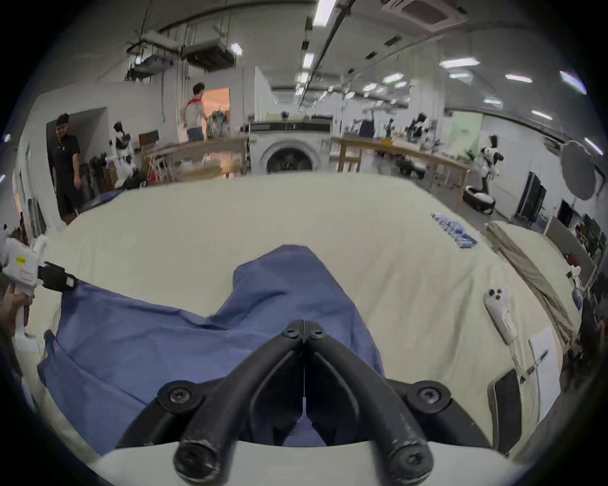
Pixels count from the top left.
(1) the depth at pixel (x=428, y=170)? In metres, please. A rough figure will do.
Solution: 3.53 metres
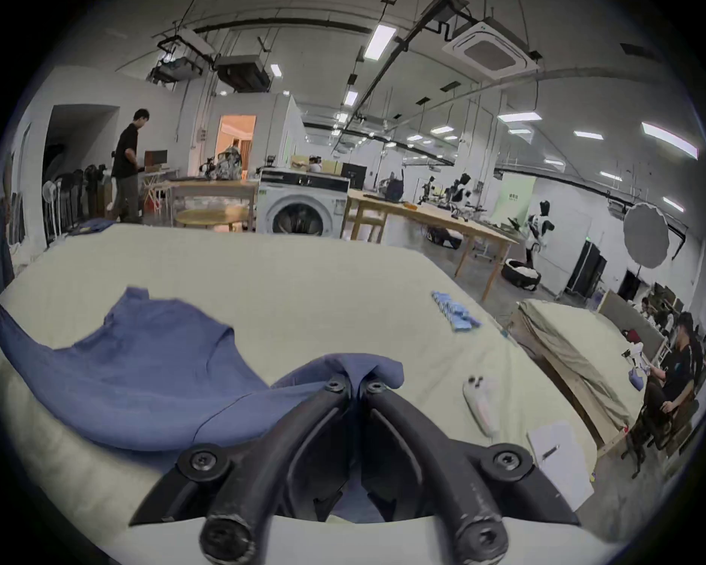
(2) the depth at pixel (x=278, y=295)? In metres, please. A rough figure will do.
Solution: 0.51 metres
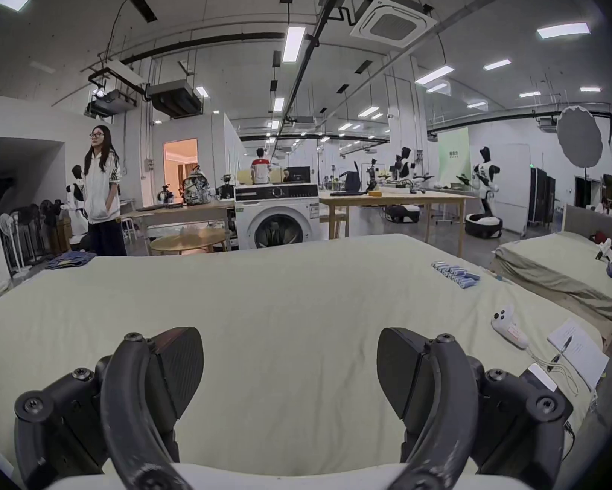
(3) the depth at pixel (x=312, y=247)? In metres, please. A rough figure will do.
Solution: 0.99 metres
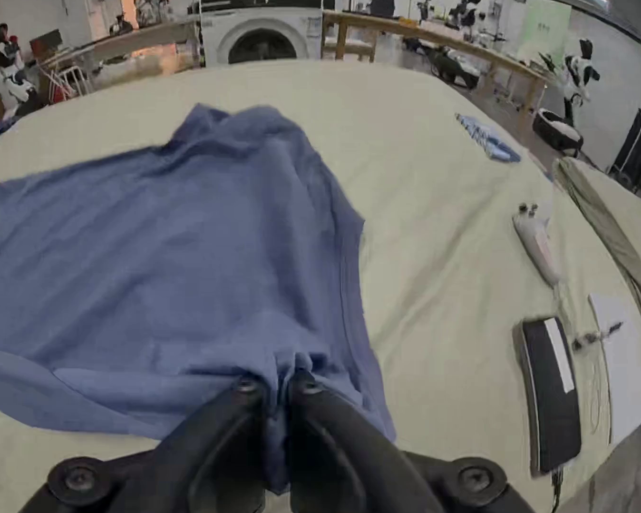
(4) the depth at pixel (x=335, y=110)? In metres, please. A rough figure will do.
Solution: 0.49 metres
